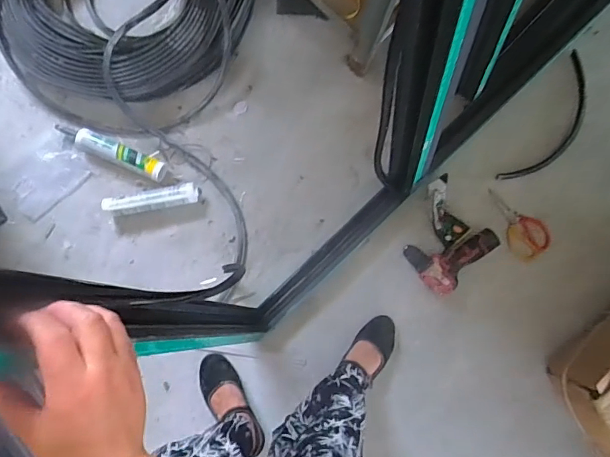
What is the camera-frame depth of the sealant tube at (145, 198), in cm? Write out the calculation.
Edge pixels: (101, 209), (201, 191)
True size across the line of sight ≈ 24.7 cm
Apparent size = √((201 - 101)² + (209 - 191)²) = 102 px
Focal length ≈ 460 px
Distance = focal length × true size / apparent size = 460 × 24.7 / 102 = 111.4 cm
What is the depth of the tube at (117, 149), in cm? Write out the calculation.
Edge pixels: (54, 125), (166, 173)
True size across the line of sight ≈ 29.8 cm
Apparent size = √((166 - 54)² + (173 - 125)²) = 122 px
Distance = focal length × true size / apparent size = 460 × 29.8 / 122 = 112.4 cm
